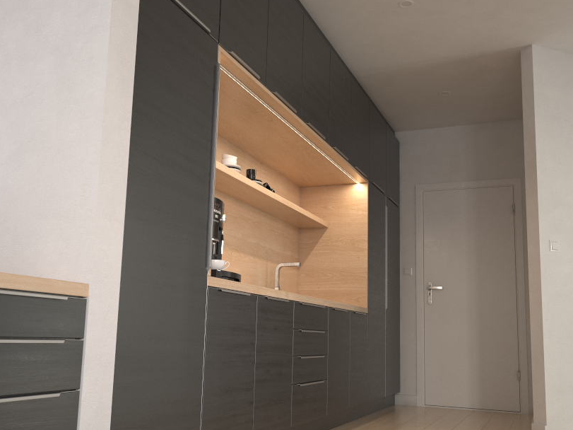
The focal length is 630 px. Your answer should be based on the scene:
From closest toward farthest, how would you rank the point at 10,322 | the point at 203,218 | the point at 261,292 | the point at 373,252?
the point at 10,322 → the point at 203,218 → the point at 261,292 → the point at 373,252

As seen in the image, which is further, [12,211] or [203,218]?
[203,218]

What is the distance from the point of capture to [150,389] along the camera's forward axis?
7.27 ft

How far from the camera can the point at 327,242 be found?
17.2 feet

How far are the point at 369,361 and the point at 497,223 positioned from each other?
1954mm

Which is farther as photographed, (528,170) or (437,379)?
(437,379)

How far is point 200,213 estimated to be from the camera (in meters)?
2.61

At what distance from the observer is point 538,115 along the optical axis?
446 centimetres

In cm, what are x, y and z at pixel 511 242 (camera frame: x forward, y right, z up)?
(586, 207, -26)

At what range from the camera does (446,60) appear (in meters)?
4.82

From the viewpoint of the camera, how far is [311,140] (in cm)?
412

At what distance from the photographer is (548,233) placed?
432 cm

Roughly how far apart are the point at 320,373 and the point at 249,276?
88cm

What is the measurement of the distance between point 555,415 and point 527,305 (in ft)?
5.70

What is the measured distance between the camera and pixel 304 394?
3632 mm

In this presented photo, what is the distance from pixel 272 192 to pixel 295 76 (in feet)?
2.67

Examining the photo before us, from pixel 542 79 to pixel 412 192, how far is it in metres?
2.00

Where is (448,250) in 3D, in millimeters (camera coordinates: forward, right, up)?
(6062, 1548, -337)

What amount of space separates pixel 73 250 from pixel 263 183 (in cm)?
278

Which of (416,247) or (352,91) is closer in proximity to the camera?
(352,91)

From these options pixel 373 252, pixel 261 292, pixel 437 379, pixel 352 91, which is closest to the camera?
pixel 261 292

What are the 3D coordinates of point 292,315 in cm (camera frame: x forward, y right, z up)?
(352, 4, -57)

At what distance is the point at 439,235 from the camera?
20.1ft
